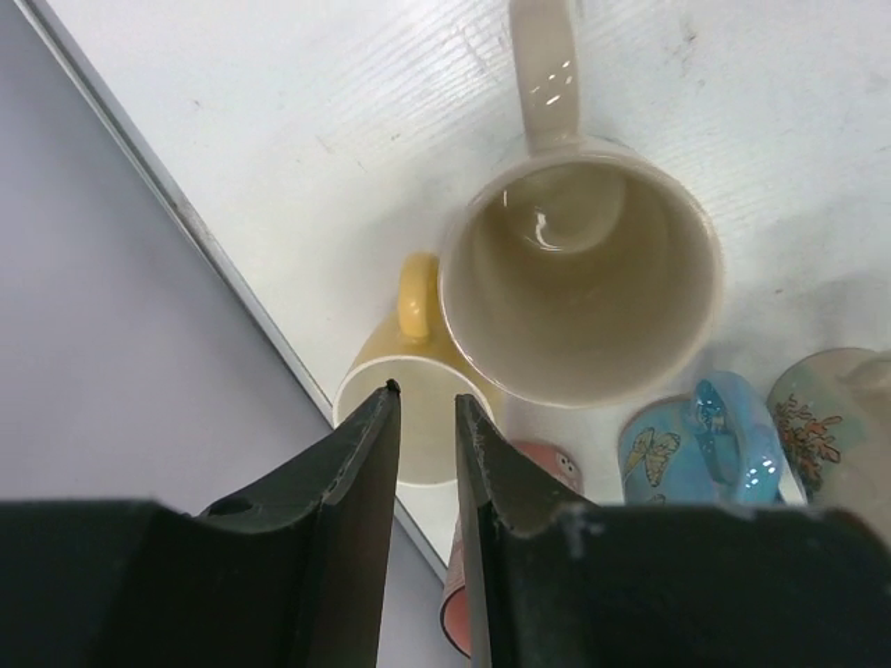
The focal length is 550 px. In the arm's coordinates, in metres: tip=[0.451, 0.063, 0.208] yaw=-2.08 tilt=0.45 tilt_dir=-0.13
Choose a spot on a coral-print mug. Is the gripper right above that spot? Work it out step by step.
Coral-print mug: pixel (830, 402)
Going straight down, the gripper lands at: (459, 315)
Offset right in the image ≈ 0.183 m
Offset up in the image ≈ -0.074 m
Image right, in the arm's axes = (cos(yaw), sin(yaw)) = (cos(-2.08), sin(-2.08)) = (-0.487, -0.873)
Image up, in the arm's axes = (-sin(yaw), cos(yaw)) = (0.873, -0.487)
Move = offset right · image right + offset up · image up = 0.183 · (-0.487, -0.873) + (-0.074) · (0.873, -0.487) = (-0.154, -0.124) m
New position = tip + move = (0.451, 0.063) + (-0.154, -0.124) = (0.297, -0.061) m
Length of the move = √((-0.154)² + (-0.124)²) = 0.198 m
Lined up (within 0.02 m)? 0.198 ≥ 0.02, so no
